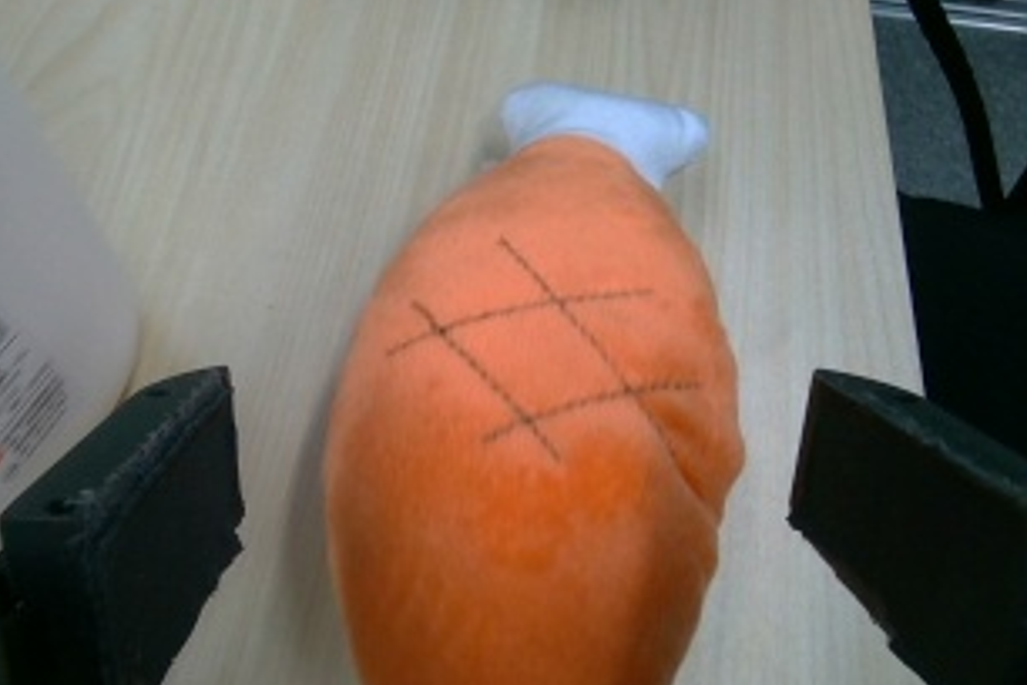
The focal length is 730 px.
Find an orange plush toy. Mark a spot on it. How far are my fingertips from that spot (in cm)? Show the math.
Where the fingertips would meet: at (515, 411), depth ≈ 11.4 cm
Orange plush toy: at (535, 454), depth ≈ 11.6 cm
Forward = object depth - fingertip depth = 11.6 - 11.4 = 0.2 cm
Right of the fingertips ≈ 0.3 cm
Down from the fingertips ≈ 0.7 cm
Distance = sqrt(forward^2 + right^2 + down^2) = sqrt(0.2^2 + 0.3^2 + 0.7^2) = 0.8 cm
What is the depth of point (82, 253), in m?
0.137
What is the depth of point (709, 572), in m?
0.118
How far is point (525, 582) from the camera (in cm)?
10.8
